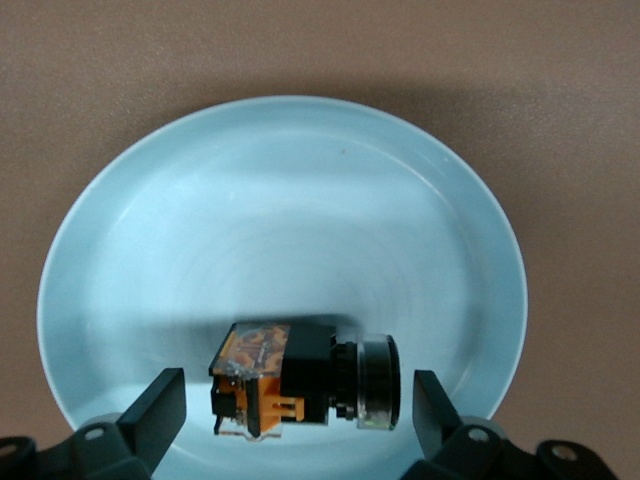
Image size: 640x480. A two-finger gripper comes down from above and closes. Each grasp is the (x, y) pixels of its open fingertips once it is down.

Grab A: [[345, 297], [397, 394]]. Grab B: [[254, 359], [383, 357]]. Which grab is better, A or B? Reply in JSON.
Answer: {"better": "A", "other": "finger_hits_object"}

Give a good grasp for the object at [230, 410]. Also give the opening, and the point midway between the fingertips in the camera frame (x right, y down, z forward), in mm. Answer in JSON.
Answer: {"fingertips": [[293, 429], [304, 290]], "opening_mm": 67, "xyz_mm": [-10, 50, 159]}

